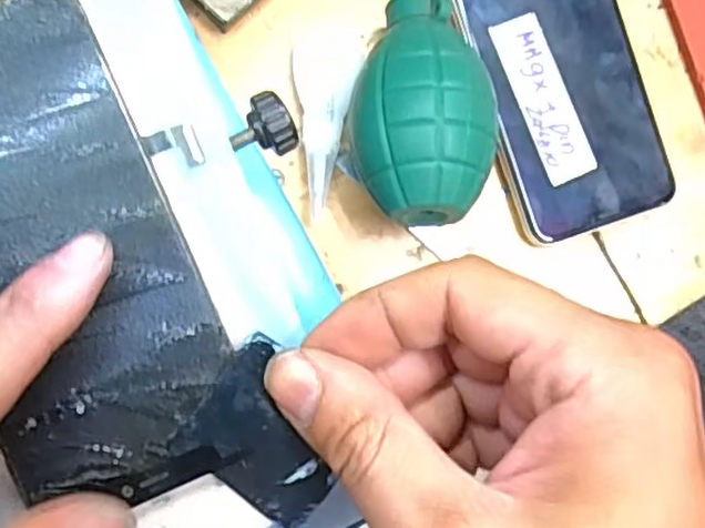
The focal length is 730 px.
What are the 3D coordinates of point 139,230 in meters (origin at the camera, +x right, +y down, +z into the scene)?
(-0.054, -0.009, 0.185)

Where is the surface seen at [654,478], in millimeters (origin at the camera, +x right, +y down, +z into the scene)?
(59, 42, 142)

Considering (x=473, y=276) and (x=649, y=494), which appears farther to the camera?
(x=473, y=276)

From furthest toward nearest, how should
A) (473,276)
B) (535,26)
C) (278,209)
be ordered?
(535,26) → (278,209) → (473,276)

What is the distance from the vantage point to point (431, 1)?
30.1 cm

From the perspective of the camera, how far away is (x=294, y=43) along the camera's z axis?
32.2 cm

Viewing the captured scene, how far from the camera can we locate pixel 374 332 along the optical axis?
0.180m

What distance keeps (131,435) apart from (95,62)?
0.309 ft

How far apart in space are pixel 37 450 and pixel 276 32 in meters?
0.212

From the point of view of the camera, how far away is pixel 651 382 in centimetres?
14.7

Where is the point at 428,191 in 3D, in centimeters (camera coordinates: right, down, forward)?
(2.9, -2.8, 27.9)

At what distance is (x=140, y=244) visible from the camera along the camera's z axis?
18.5 centimetres

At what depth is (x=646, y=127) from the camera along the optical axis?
0.338m

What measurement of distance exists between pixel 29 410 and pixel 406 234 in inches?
7.64

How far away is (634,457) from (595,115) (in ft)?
0.742

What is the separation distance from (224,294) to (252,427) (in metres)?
0.061

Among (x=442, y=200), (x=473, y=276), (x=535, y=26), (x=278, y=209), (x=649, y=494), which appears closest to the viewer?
(x=649, y=494)

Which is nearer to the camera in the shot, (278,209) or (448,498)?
(448,498)

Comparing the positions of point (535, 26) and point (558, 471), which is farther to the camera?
point (535, 26)

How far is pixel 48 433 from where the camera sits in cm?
18.1

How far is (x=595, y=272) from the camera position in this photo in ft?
1.143

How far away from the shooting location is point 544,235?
1.096 feet

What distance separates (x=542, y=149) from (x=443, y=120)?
0.077 metres
